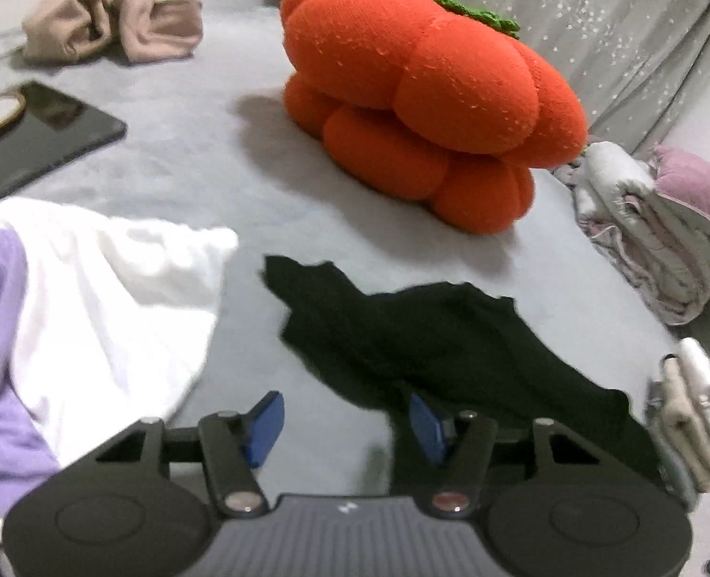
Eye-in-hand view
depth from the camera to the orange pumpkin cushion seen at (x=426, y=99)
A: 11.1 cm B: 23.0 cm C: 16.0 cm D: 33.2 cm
B
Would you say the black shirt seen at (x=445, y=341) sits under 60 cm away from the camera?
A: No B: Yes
B
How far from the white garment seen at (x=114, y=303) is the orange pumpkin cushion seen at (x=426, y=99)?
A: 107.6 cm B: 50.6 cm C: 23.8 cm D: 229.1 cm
C
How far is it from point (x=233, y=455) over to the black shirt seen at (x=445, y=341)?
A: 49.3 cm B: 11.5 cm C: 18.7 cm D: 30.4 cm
C
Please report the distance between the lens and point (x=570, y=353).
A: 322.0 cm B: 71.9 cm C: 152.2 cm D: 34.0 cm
D
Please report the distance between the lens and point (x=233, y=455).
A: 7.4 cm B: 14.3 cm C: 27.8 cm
A
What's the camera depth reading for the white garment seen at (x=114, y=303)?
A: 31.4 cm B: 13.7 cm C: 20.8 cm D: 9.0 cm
B
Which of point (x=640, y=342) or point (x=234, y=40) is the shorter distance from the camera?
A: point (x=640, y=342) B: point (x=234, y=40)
A
